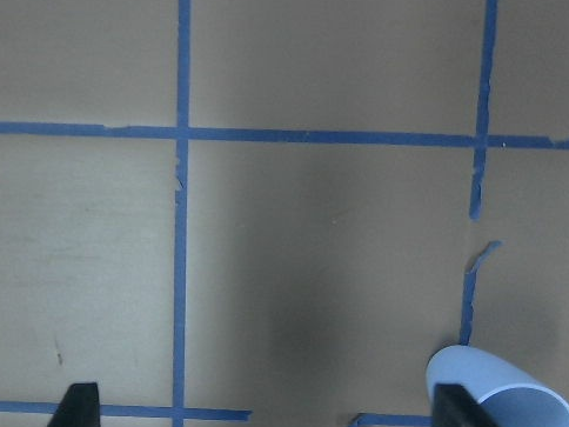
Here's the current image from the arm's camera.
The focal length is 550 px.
<question>The cup at pixel 534,415 - right of the hand or not? (Y/N)</question>
<answer>Y</answer>
<question>Figure out if the end effector must move up or down in its own image frame to point at the cup at pixel 534,415.</question>
<answer>Down</answer>
<question>Determine the axial distance between the fingertips and the cup at pixel 534,415.</question>
<answer>Approx. 22.5 cm</answer>
